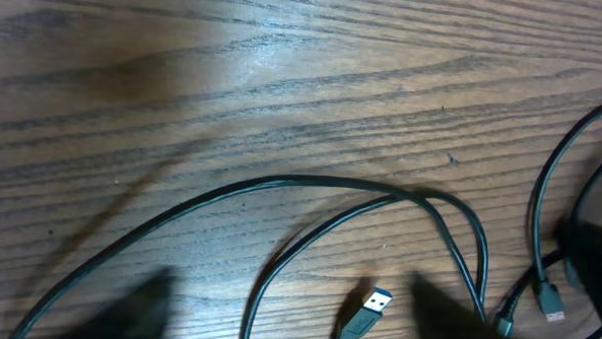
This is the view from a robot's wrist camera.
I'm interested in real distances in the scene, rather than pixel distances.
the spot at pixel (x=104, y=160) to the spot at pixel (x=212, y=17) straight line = 0.07 metres
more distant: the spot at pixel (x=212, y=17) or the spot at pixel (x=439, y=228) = The spot at pixel (x=439, y=228)
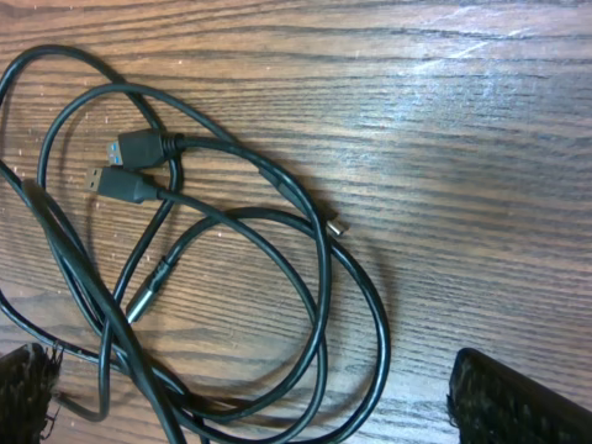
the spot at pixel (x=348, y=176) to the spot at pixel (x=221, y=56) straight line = 0.07 metres
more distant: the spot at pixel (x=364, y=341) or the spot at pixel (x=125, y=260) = The spot at pixel (x=125, y=260)
